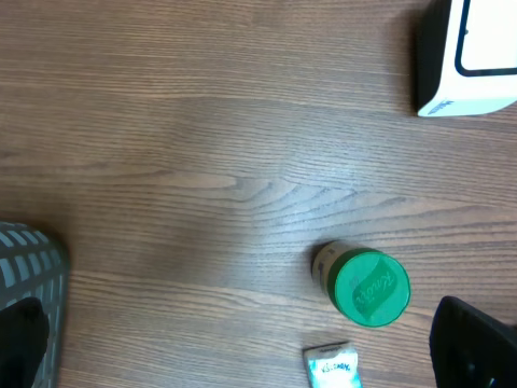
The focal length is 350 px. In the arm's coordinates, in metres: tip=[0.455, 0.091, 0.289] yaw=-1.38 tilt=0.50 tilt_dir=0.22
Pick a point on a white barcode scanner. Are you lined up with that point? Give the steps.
White barcode scanner: pixel (480, 36)
Where the gripper would land: (220, 237)
Offset right in the image ≈ 0.232 m
Offset up in the image ≈ 0.187 m
Image right, in the arm's axes = (cos(yaw), sin(yaw)) = (cos(-1.38), sin(-1.38)) = (0.190, -0.982)
Image up, in the arm's axes = (-sin(yaw), cos(yaw)) = (0.982, 0.190)
Move = offset right · image right + offset up · image up = 0.232 · (0.190, -0.982) + 0.187 · (0.982, 0.190) = (0.228, -0.192) m
New position = tip + move = (0.455, 0.091) + (0.228, -0.192) = (0.683, -0.101) m
Distance to move = √(0.228² + (-0.192)²) = 0.298 m
Lined up (within 0.02 m)? 0.298 ≥ 0.02, so no
